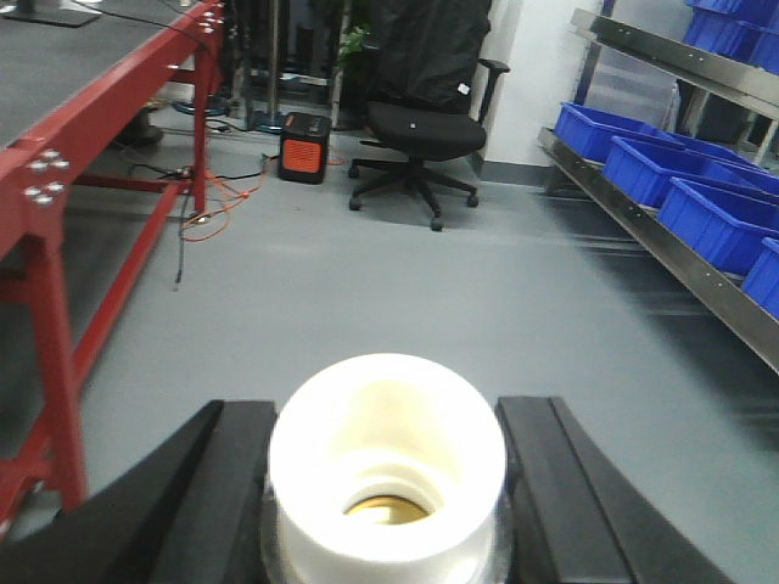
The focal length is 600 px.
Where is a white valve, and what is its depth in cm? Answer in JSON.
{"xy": [386, 450], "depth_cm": 11.0}
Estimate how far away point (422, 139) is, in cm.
244.6
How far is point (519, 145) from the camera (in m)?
3.119
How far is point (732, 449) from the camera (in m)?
1.706
